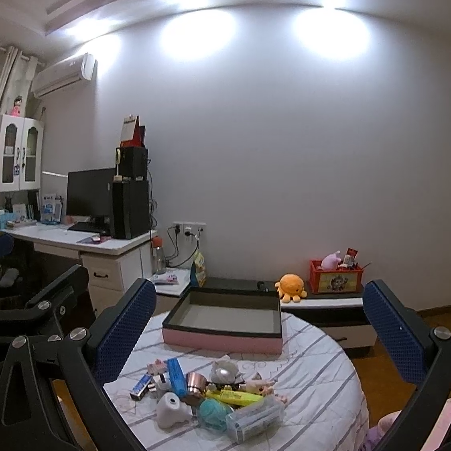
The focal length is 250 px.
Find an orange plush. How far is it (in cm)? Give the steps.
Position in the image: (290, 284)
Endpoints: (285, 274), (296, 302)
Size in pixels = √((296 − 285)² + (302 − 274)²) = 30 px
Actual size ≈ 17.7 cm
Depth = focal length × actual size / size in pixels = 250 × 17.7 / 30 = 147.5 cm
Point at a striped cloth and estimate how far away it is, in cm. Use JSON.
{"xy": [326, 411], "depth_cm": 30.5}
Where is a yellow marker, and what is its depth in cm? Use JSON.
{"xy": [241, 399], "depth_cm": 31.5}
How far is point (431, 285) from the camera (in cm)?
162.6
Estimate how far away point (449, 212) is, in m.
1.553
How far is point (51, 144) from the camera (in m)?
1.693
